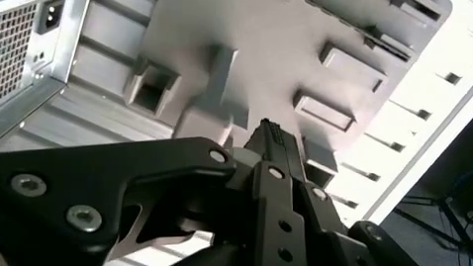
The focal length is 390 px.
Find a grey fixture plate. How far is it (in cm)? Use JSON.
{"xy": [211, 5], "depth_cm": 32.0}
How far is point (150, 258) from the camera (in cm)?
47.9
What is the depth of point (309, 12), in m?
0.318
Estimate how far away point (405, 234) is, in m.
1.473
